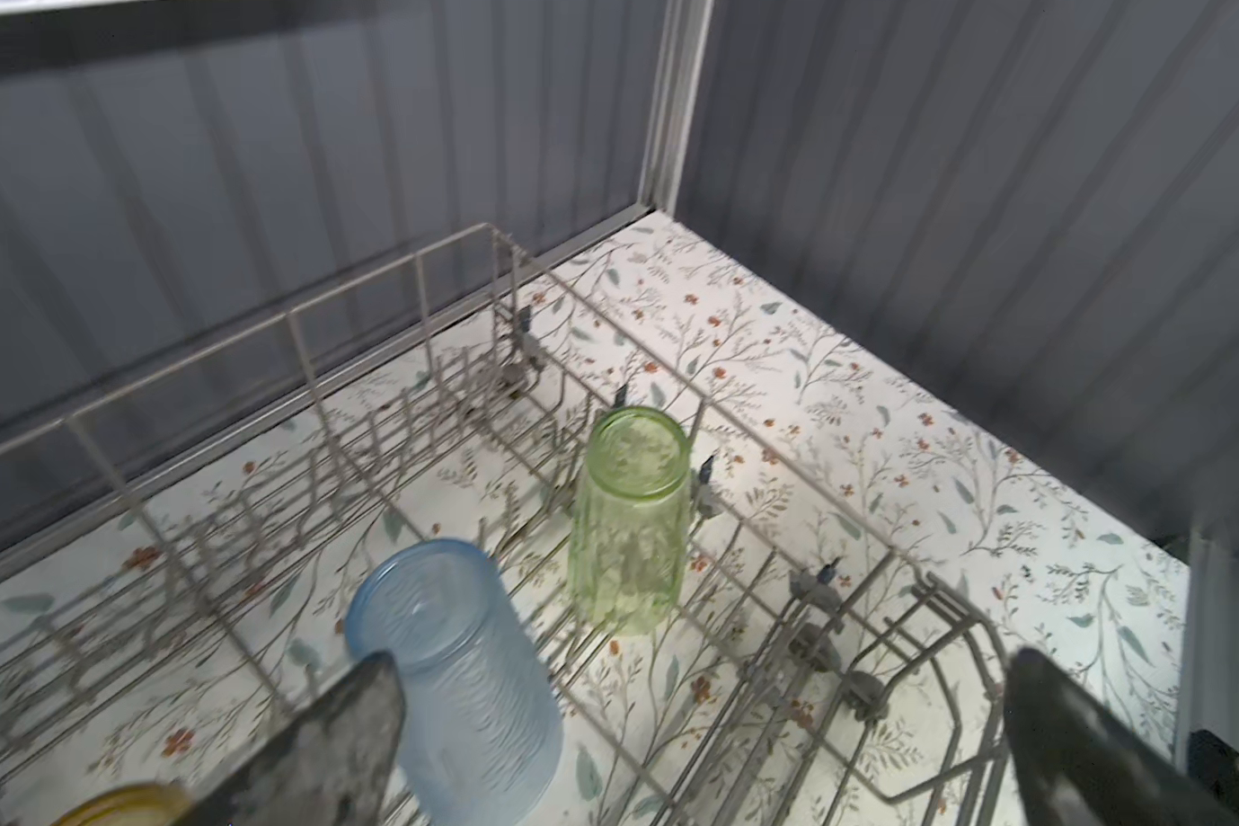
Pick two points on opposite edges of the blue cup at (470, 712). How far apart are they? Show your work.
Physical size ≈ 15.5 cm
Endpoints: (399, 552), (519, 822)
Size in the image = √((519 − 399)² + (822 − 552)²) = 295 px
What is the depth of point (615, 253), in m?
0.740
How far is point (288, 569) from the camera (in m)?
0.427
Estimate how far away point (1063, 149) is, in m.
0.545
